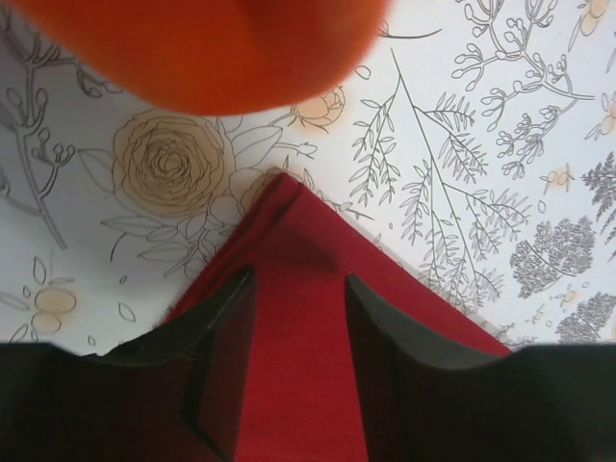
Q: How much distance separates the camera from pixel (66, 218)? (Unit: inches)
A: ~4.9 inches.
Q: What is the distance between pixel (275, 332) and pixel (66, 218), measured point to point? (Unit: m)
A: ~0.094 meters.
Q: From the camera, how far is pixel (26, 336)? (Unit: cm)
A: ~13.6 centimeters.
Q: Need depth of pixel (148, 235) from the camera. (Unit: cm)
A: ~13.5 centimeters.
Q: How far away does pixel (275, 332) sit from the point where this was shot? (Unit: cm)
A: ~16.8 centimeters.
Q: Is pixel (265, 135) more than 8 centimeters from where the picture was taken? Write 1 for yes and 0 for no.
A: 1
